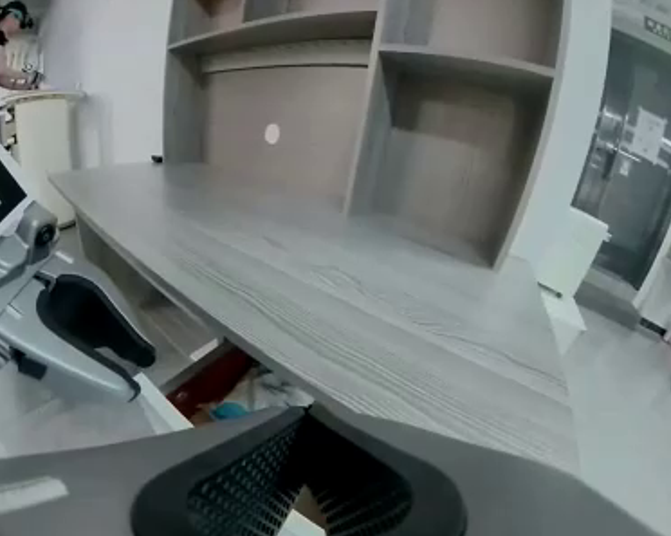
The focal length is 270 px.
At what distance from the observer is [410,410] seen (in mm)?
142

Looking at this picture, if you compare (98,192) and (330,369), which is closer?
(330,369)

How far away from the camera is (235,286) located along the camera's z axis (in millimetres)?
220

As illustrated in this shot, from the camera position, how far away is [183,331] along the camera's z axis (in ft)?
2.317

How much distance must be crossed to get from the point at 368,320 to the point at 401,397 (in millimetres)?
74

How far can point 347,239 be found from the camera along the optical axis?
14.70 inches

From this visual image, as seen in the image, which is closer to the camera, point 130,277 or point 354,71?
point 354,71

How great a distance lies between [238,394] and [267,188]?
444 mm

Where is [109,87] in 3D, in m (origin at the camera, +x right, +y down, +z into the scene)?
(-1.144, -0.952, 0.981)

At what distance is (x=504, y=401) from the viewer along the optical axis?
0.516 feet

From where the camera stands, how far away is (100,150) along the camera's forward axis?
119.6 centimetres

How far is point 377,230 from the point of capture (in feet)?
1.432

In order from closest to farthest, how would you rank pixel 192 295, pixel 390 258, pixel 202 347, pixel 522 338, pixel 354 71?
pixel 192 295, pixel 522 338, pixel 390 258, pixel 354 71, pixel 202 347

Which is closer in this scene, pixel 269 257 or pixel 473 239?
pixel 269 257

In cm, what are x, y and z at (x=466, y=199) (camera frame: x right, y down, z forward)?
(24.8, -12.9, 48.6)

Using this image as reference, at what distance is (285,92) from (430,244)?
494 millimetres

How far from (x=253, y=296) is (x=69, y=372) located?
0.140m

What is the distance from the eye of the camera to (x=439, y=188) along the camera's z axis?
0.504 m

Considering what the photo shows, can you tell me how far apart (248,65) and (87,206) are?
0.535 metres

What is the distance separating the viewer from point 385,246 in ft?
1.221

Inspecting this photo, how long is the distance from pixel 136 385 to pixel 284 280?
5.77 inches

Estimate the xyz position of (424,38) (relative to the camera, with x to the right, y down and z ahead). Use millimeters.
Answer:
(172, -423, 411)

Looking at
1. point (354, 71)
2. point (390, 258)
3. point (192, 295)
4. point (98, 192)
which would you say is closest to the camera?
point (192, 295)
